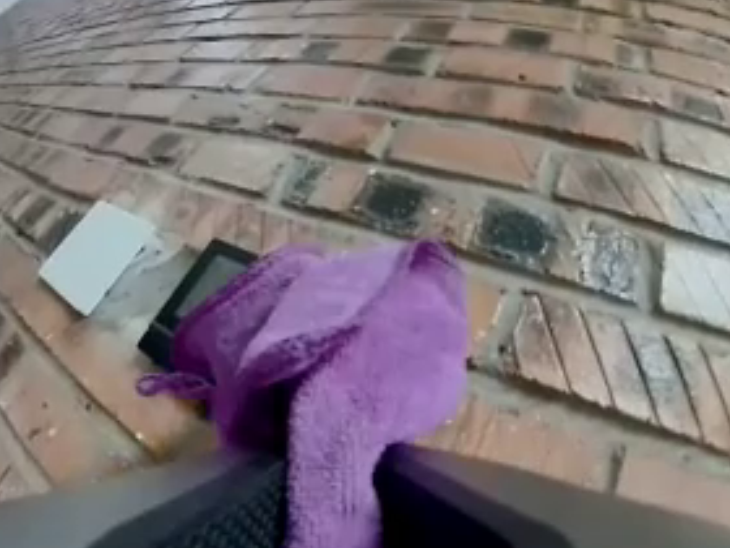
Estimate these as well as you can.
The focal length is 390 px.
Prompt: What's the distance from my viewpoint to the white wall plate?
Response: 12.0 inches

